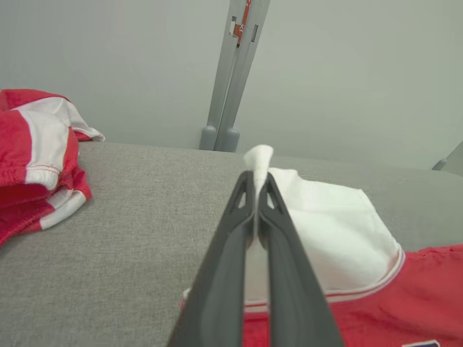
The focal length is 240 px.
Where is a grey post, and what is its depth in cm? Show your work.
Location: (234, 77)
Edge pixels: (216, 70), (247, 77)
Apparent span = √((247 - 216)² + (77 - 70)²) = 32 px
Physical span ≈ 7.3 cm
Distance = focal length × physical span / apparent span = 240 × 7.3 / 32 = 54.8 cm
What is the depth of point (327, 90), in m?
0.63
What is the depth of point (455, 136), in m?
0.89
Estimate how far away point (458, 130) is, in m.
0.88
